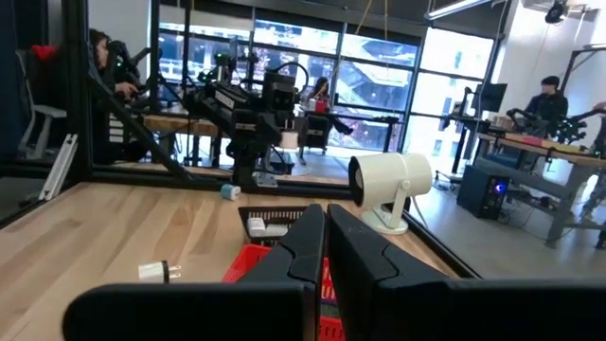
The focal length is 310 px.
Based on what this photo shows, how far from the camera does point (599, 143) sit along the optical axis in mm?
2652

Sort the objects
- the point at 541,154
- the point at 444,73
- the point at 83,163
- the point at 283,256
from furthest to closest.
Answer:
the point at 444,73 → the point at 541,154 → the point at 83,163 → the point at 283,256

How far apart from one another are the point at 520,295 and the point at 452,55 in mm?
5107

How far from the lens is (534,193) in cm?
303.5

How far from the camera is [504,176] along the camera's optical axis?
3027 mm

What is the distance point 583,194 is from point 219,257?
11.042 feet

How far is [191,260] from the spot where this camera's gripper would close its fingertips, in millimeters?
410

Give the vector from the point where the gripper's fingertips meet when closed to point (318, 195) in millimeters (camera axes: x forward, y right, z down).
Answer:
(678, 34, 51)

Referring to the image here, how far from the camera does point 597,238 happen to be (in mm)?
2851

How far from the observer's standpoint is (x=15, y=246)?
43.0 centimetres

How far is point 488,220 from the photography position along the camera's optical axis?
3.079m

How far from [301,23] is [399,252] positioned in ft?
14.694

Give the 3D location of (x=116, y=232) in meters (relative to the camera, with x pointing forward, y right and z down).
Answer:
(0.502, -0.302, 0.106)

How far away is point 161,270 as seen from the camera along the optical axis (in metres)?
0.383

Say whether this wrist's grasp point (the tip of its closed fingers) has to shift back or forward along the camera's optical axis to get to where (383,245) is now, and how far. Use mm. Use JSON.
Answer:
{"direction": "back", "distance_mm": 36}

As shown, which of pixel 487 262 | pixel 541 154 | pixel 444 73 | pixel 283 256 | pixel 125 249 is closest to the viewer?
pixel 283 256

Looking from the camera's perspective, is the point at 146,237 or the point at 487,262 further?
the point at 487,262

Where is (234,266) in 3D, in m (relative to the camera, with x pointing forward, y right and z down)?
(0.364, -0.079, 0.116)

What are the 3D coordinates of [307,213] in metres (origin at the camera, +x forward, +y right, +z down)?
(0.096, 0.002, 0.014)

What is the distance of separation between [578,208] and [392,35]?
9.586 ft

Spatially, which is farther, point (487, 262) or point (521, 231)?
point (521, 231)

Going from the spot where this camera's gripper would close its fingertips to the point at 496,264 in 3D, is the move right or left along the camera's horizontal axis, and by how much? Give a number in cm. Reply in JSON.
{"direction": "right", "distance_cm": 141.1}

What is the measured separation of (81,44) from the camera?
619 mm

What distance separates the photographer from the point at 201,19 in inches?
154.68

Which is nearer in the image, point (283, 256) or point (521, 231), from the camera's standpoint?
point (283, 256)

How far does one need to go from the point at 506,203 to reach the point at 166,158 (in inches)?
138.34

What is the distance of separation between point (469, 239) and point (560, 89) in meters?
2.214
